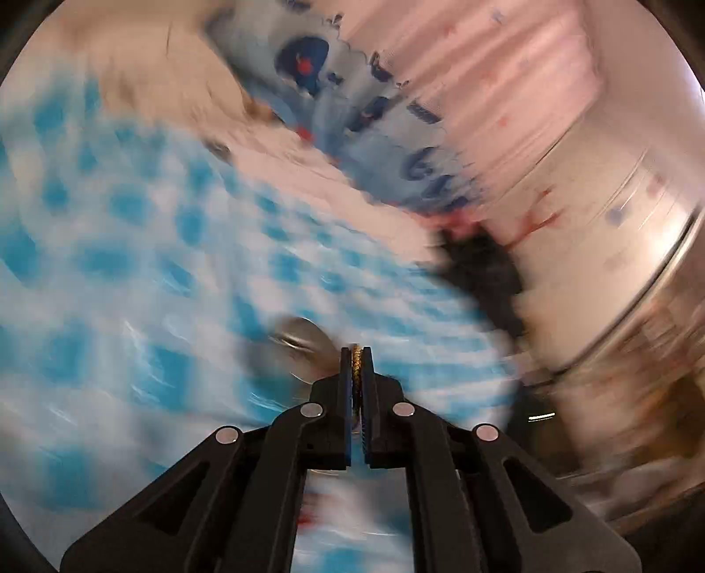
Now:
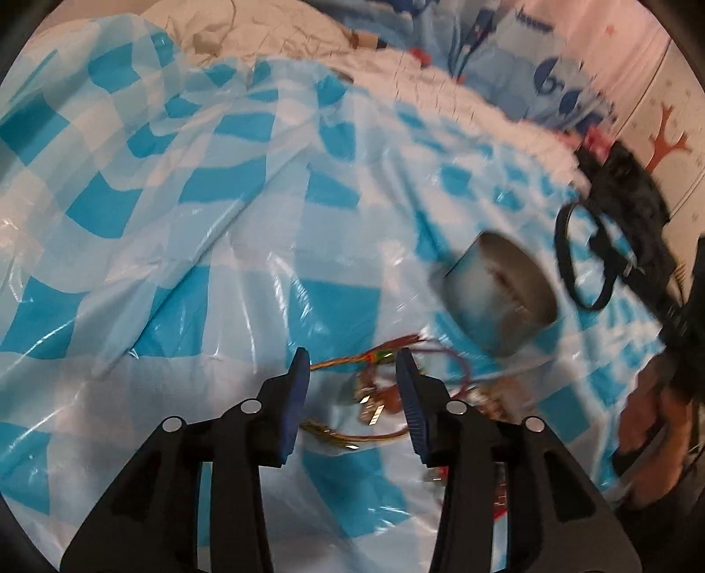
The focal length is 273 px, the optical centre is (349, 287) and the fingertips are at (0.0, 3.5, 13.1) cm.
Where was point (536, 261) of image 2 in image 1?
[336, 342]
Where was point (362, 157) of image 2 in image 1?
[206, 242]
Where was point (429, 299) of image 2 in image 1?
[236, 370]
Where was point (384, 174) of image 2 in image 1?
[217, 260]
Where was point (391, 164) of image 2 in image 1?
[226, 252]
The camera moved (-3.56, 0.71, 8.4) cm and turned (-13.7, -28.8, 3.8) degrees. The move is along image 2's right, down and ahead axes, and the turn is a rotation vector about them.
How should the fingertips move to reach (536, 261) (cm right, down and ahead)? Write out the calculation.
Same point in image 1: (336, 342)
Lens distortion: too large to triangulate
Estimated depth ≈ 21.3 cm
Right of the camera ≈ 17.6 cm
Down from the camera ≈ -2.5 cm
Offset = (right, down, depth) - fingertips = (17.6, -2.5, 21.3) - (0.0, 3.5, 13.1) = (17.6, -6.0, 8.2) cm
Is that point where the fingertips would close? no
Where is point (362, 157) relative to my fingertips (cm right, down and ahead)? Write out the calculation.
Same point in image 1: (206, 242)
Lens distortion: too large to triangulate
Estimated depth ≈ 25.9 cm
Right of the camera ≈ 1.3 cm
Down from the camera ≈ -13.4 cm
Offset = (right, down, depth) - fingertips = (1.3, -13.4, 25.9) - (0.0, 3.5, 13.1) = (1.3, -16.9, 12.8) cm
Is that point where the fingertips would close? no
